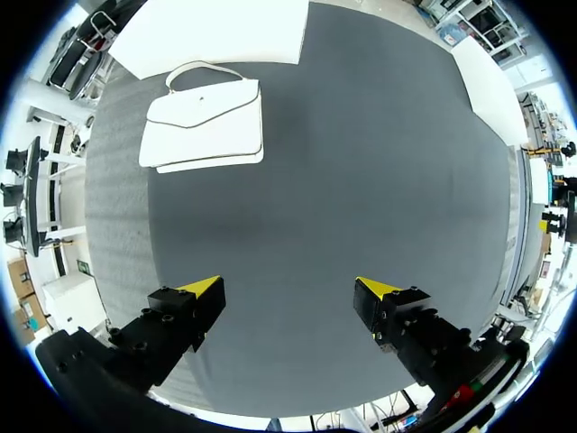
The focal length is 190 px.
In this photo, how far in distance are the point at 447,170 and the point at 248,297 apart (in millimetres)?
520

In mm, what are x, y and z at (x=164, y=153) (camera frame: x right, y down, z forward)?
(-184, -91, 230)

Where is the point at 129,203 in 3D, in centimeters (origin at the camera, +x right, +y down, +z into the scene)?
(-32.7, -2.4, 29.2)

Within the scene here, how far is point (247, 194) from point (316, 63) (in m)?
0.30

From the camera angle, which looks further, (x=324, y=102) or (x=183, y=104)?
(x=324, y=102)

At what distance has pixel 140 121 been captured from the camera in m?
0.28

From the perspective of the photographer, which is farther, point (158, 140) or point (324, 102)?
point (324, 102)

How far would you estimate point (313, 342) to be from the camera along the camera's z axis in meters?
0.34

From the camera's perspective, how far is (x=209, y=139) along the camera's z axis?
9.31 inches

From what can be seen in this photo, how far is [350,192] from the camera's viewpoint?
1.040 ft

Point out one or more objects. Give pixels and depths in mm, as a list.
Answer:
- handbag [205, 126]: 234 mm

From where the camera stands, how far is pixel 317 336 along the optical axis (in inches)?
13.20

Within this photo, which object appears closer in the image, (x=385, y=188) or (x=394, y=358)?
(x=385, y=188)

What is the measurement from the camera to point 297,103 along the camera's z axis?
300 mm

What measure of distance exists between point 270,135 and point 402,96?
31.6cm

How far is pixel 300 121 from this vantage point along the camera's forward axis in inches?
11.95

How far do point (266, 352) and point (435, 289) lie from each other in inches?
17.12

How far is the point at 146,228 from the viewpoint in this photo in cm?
29.9
